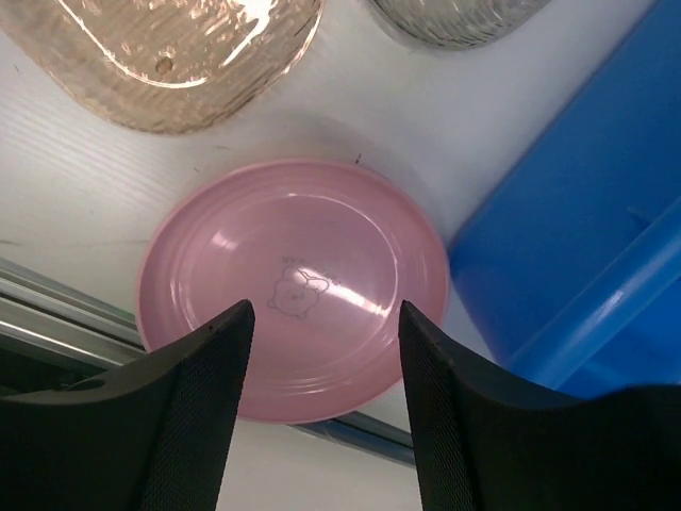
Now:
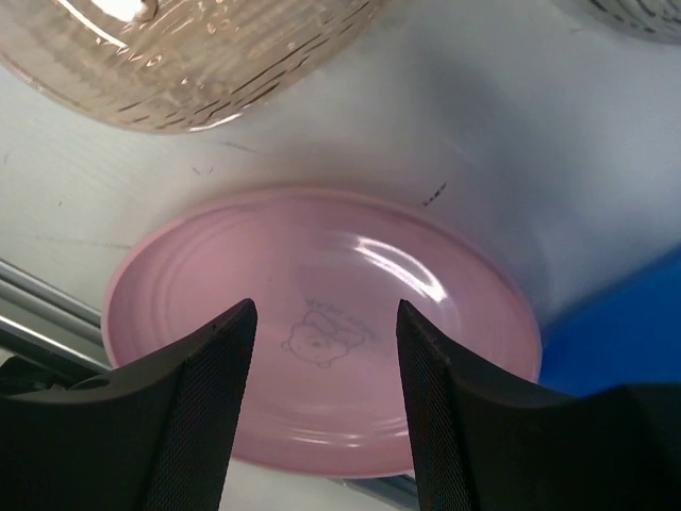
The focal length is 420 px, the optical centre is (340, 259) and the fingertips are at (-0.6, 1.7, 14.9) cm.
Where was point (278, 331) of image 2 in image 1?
[265, 291]
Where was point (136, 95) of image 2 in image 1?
[155, 120]
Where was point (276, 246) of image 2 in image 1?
[257, 215]
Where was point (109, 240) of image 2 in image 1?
[131, 238]
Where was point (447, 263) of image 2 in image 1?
[377, 206]
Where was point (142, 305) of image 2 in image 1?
[160, 290]
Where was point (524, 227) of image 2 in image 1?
[417, 175]
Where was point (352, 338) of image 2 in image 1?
[320, 285]
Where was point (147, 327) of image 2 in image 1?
[167, 309]
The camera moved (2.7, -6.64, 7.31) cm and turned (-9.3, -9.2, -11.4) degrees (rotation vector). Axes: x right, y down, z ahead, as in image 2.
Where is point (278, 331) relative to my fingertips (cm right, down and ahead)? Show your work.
In image 1: (265, 291)
Lens distortion: small
Without the rotation = (265, 291) rotated by (9.3, 9.2, 11.4) degrees = (335, 214)
Disparity in y = 214 - 331 = -117 px
Pixels from centre = 214 - 259 = -45 px
Depth = (focal length * move down - pixels from centre * move ahead) / disparity = (420 * (-6.64) - (-45) * 7.31) / (-117) = (-2788.8 - (-328.95)) / (-117) = -2459.85 / (-117) = 21.0 cm
Right of the camera = (x - centre x) * depth / focal length = (278 - 340) * 21.0 / 420 = -3.1 cm
Down from the camera = (y - centre y) * depth / focal length = (331 - 259) * 21.0 / 420 = 3.6 cm
Offset = (right, down, depth) - fingertips = (-3.1, 3.6, 21.0) - (-0.6, 1.7, 14.9) = (-2.5, 1.9, 6.1) cm
Between the fingers? no
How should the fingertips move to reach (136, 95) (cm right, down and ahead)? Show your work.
In image 1: (155, 120)
Lens distortion: small
Without the rotation = (155, 120) rotated by (9.3, 9.2, 11.4) degrees = (258, 20)
Disparity in x = 258 - 136 = 122 px
Pixels from centre = 258 - 340 = -82 px
Depth = (focal length * move right - pixels from centre * move ahead) / disparity = (420 * 2.7 - (-82) * 7.31) / 122 = (1134 - (-599.42)) / 122 = 1733.42 / 122 = 14.2 cm
Right of the camera = (x - centre x) * depth / focal length = (136 - 340) * 14.2 / 420 = -6.9 cm
Down from the camera = (y - centre y) * depth / focal length = (95 - 259) * 14.2 / 420 = -5.5 cm
Offset = (right, down, depth) - fingertips = (-6.9, -5.5, 14.2) - (-0.6, 1.7, 14.9) = (-6.3, -7.2, -0.7) cm
Between the fingers? no
